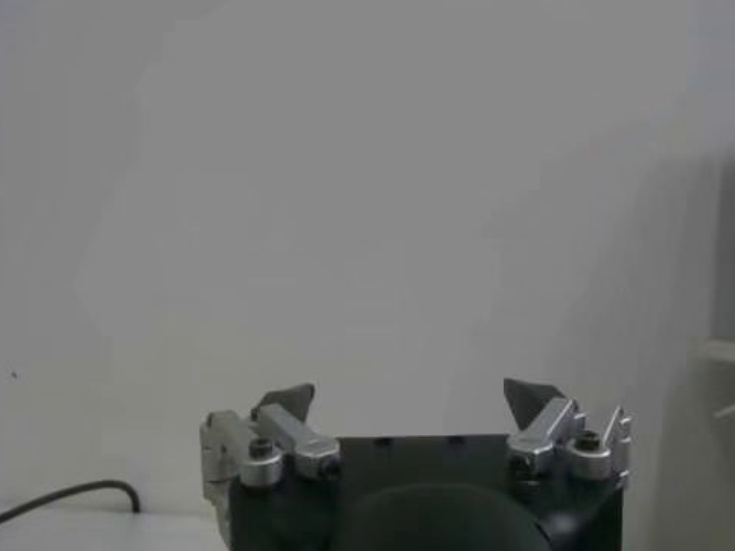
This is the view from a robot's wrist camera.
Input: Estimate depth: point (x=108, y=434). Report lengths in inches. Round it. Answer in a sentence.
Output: From where the picture was taken, point (x=108, y=434) is about 21 in away.
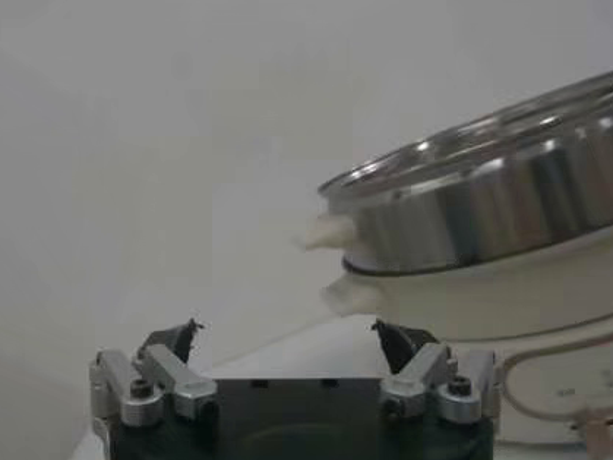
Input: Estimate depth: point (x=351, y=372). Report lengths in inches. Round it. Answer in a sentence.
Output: From where the picture was taken, point (x=351, y=372) is about 23 in away.
